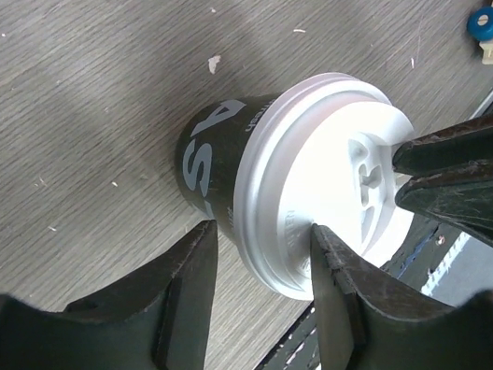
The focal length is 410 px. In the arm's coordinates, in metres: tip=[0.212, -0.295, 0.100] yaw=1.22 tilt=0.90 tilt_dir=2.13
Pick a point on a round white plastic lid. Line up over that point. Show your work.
Round white plastic lid: pixel (316, 175)
Where the gripper would land: (261, 230)
Offset right in the image ≈ 0.014 m
Offset up in the image ≈ 0.021 m
Image right, in the arm's axes = (cos(yaw), sin(yaw)) = (cos(1.22), sin(1.22)) = (0.344, 0.939)
Image up, in the arm's axes = (-sin(yaw), cos(yaw)) = (-0.939, 0.344)
Move = offset right · image right + offset up · image up = 0.014 · (0.344, 0.939) + 0.021 · (-0.939, 0.344) = (-0.015, 0.020) m
Target = tip + move = (0.212, -0.295) + (-0.015, 0.020) = (0.197, -0.275) m
Length of the move = √((-0.015)² + 0.020²) = 0.025 m
Lined up to begin with (within 0.02 m)? 0.025 ≥ 0.02, so no
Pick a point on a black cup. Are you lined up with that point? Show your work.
Black cup: pixel (217, 133)
Where the gripper would land: (261, 230)
Offset right in the image ≈ 0.009 m, ignoring height (the point only appears left of the landing spot because of the viewpoint)
Offset up in the image ≈ 0.032 m
Image right, in the arm's axes = (cos(yaw), sin(yaw)) = (cos(1.22), sin(1.22)) = (0.344, 0.939)
Image up, in the arm's axes = (-sin(yaw), cos(yaw)) = (-0.939, 0.344)
Move = offset right · image right + offset up · image up = 0.009 · (0.344, 0.939) + 0.032 · (-0.939, 0.344) = (-0.027, 0.019) m
Target = tip + move = (0.212, -0.295) + (-0.027, 0.019) = (0.185, -0.276) m
Length of the move = √((-0.027)² + 0.019²) = 0.033 m
Lined up (within 0.02 m)? 0.033 ≥ 0.02, so no
